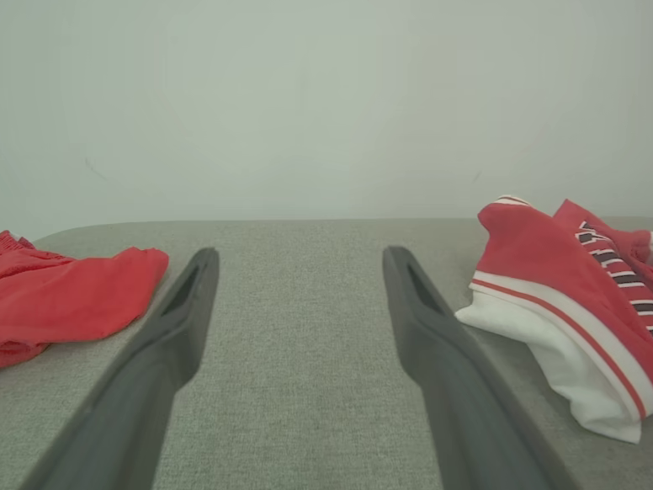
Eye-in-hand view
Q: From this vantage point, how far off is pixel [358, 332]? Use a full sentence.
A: The camera's distance to pixel [358, 332] comes out to 29.8cm.
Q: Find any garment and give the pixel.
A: [598, 316]
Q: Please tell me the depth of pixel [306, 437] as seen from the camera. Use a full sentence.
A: As far as I can tell, pixel [306, 437] is 22.5cm from the camera.
